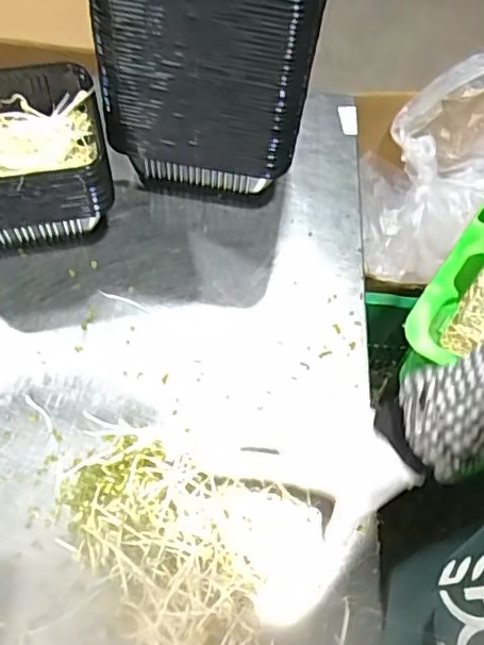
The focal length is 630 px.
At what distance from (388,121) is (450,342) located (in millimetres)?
780

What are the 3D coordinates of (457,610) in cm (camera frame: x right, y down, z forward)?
(9.9, 13.2, 27.6)

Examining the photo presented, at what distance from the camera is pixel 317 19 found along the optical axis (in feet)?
1.748

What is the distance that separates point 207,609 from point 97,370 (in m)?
0.243

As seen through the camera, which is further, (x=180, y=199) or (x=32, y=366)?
(x=180, y=199)

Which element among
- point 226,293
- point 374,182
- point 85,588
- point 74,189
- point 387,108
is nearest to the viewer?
point 85,588

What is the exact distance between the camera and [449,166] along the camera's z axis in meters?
1.333

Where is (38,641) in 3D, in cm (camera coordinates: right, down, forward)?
(-16.5, 25.7, 47.4)

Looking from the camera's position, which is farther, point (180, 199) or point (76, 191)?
point (180, 199)

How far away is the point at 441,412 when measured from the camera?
1.458ft

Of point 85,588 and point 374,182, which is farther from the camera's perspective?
point 374,182

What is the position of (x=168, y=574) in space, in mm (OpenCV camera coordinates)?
(-58, 200, 476)

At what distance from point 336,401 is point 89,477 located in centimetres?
23.8

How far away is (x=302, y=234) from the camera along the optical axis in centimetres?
68.8

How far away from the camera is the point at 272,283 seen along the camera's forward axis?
655 millimetres

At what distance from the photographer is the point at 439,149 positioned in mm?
1329

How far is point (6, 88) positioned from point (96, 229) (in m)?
0.150

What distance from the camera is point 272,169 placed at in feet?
2.069

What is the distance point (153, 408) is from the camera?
0.576m

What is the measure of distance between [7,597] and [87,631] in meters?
0.073

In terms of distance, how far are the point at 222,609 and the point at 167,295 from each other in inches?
12.31

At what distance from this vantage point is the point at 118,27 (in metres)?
0.531

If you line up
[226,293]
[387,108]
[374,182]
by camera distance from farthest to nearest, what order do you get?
1. [387,108]
2. [374,182]
3. [226,293]
